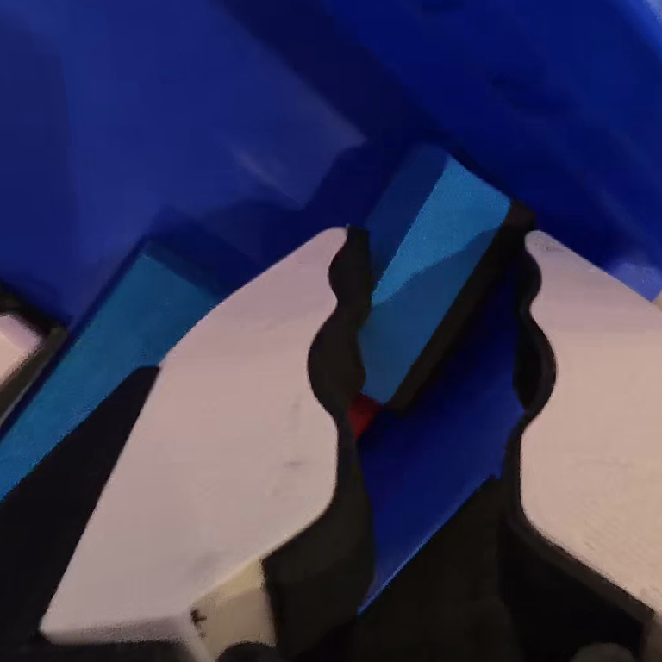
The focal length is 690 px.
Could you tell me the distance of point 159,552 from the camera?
0.074m

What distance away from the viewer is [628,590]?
0.063 m

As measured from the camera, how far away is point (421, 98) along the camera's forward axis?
0.158 m

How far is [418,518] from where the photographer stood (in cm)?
15.4

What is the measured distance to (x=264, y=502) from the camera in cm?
7.7

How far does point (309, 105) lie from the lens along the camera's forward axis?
16.3 cm
